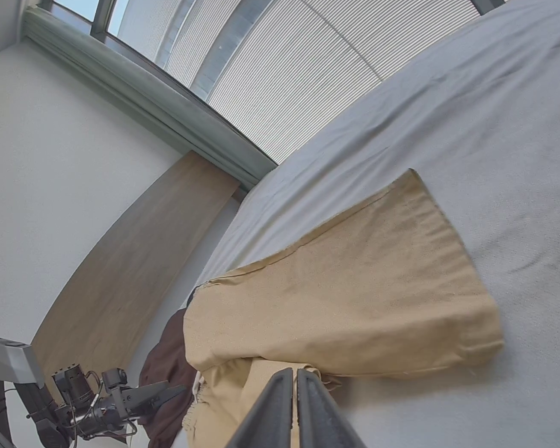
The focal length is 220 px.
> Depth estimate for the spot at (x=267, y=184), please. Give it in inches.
43.8in.
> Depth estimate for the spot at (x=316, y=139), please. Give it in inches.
35.8in.
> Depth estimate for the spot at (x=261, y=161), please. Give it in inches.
52.0in.
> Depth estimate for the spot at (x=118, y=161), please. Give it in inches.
43.7in.
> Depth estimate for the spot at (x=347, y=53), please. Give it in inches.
35.0in.
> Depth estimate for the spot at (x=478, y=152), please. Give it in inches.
7.1in.
